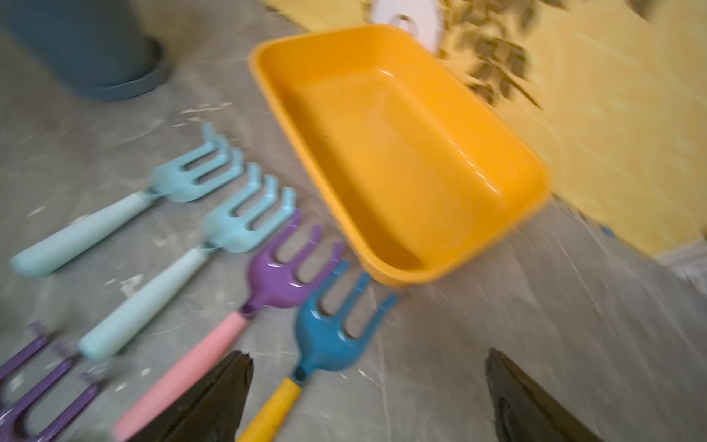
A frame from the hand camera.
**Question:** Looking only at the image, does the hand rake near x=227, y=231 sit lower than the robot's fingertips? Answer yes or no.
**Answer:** no

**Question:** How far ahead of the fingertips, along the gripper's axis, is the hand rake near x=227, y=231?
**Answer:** 18 cm

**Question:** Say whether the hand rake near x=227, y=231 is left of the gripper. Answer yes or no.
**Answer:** yes

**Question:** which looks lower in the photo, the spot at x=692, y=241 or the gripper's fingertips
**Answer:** the gripper's fingertips

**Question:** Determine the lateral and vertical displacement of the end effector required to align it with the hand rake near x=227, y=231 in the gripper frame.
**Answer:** 15 cm to the left, 4 cm down

